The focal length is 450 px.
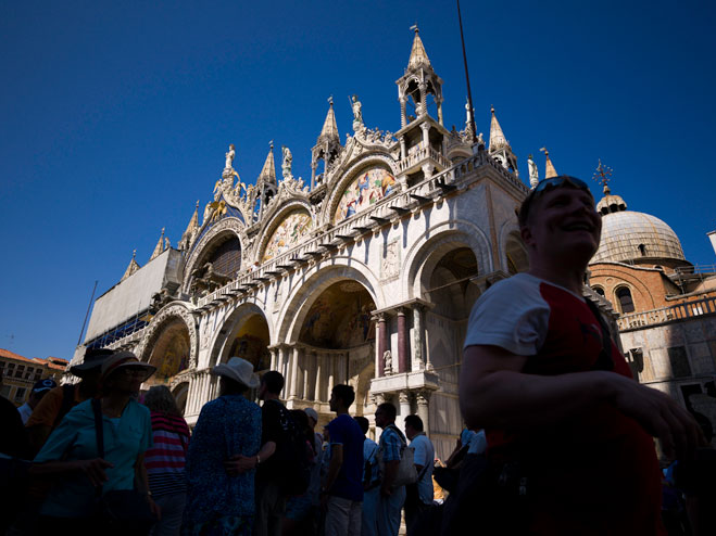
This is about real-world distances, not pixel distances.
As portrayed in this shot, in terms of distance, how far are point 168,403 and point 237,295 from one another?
14.3 meters

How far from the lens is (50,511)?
231 centimetres

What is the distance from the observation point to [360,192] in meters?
17.2

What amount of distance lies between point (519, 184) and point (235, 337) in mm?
12006

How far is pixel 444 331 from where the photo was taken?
485 inches

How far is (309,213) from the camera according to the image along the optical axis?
1974 cm

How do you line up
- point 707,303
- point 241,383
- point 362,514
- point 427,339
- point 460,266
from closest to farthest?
point 241,383
point 362,514
point 427,339
point 460,266
point 707,303

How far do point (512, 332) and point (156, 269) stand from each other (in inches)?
1238

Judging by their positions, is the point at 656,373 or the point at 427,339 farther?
the point at 656,373

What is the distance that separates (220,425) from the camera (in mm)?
3071

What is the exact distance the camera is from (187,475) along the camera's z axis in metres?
3.04

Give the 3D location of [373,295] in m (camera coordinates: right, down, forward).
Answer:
(0.43, 0.77, 12.50)

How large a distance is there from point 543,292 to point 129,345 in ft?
91.3

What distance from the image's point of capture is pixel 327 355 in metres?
15.6

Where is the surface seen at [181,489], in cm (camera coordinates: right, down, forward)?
(-141, 178, 360)

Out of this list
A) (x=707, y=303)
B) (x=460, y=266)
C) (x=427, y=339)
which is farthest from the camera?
(x=707, y=303)

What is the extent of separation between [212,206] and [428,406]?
20528 mm

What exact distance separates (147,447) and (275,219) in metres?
19.1

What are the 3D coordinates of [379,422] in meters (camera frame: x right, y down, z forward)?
(0.25, 1.75, 5.09)

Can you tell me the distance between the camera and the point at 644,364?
1655 centimetres

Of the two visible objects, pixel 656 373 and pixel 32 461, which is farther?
pixel 656 373

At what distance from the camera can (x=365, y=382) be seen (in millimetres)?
15234
